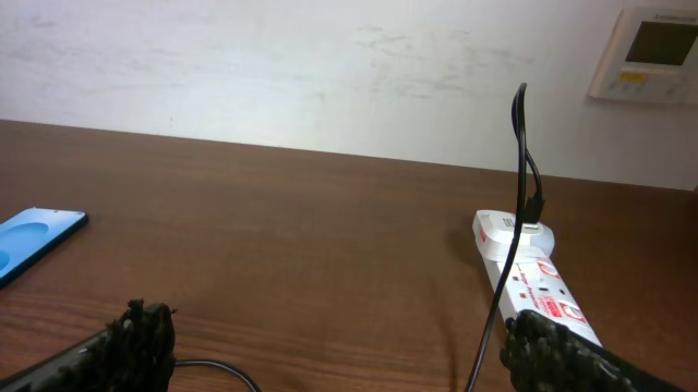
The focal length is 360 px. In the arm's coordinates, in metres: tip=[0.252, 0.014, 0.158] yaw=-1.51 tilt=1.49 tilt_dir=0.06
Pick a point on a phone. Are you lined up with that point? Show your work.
Phone: pixel (39, 228)
Going straight down, the gripper lands: below the picture
Offset right in the picture ≈ -0.318 m
Offset up in the picture ≈ 0.241 m
Picture right, in the arm's axes = (cos(yaw), sin(yaw)) = (cos(-1.51), sin(-1.51)) = (0.061, -0.998)
Picture up, in the arm's axes = (-sin(yaw), cos(yaw)) = (0.998, 0.061)
Move = offset right · picture right + offset up · picture up = -0.318 · (0.061, -0.998) + 0.241 · (0.998, 0.061) = (0.221, 0.332) m
Target = tip + move = (0.252, 0.014) + (0.221, 0.332) = (0.473, 0.346) m
Distance to move = √(0.221² + 0.332²) = 0.399 m
Lined up (within 0.02 m)? 0.399 ≥ 0.02, so no
